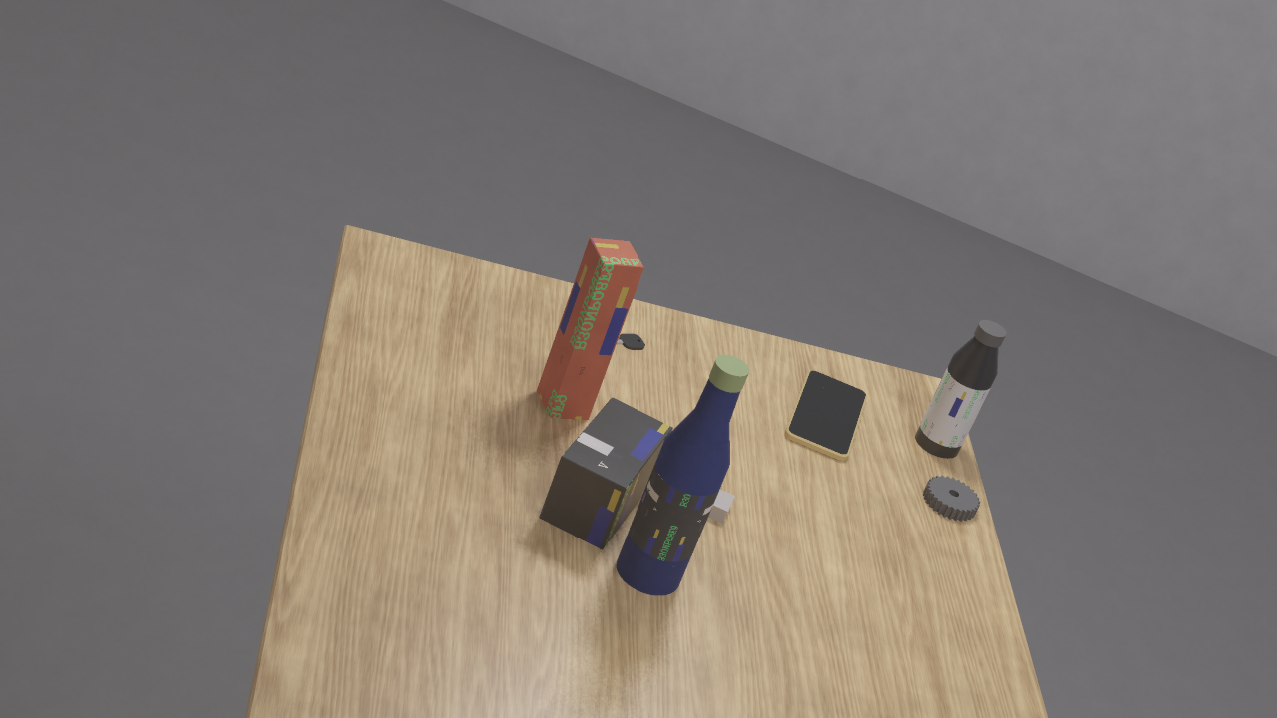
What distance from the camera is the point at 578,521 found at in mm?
1802

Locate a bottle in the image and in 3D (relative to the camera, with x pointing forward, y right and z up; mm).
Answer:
[682, 487], at (1713, 38, -109)

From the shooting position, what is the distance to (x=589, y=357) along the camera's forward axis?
6.305 ft

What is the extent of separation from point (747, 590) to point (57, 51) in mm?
2675

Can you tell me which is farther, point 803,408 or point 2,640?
point 2,640

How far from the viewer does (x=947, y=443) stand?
210.7 centimetres

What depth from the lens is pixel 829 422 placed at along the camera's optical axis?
2090 mm

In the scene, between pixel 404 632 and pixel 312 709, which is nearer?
pixel 312 709

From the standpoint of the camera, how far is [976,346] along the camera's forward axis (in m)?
2.061

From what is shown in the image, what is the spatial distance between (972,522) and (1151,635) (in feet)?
5.353

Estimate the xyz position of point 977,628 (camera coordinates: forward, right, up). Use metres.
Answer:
(1.885, 0.316, -0.252)

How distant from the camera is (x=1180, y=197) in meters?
4.526

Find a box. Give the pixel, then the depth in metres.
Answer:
(604, 473), 1.778 metres

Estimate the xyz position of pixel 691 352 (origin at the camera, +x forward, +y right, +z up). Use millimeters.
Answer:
(2136, 56, 7)

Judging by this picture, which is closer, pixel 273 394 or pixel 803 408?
pixel 803 408

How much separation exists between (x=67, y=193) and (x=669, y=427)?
2072 mm

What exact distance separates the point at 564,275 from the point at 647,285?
17.8cm

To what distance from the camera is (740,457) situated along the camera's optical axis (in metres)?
2.000

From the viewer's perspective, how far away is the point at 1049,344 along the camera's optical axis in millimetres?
4325
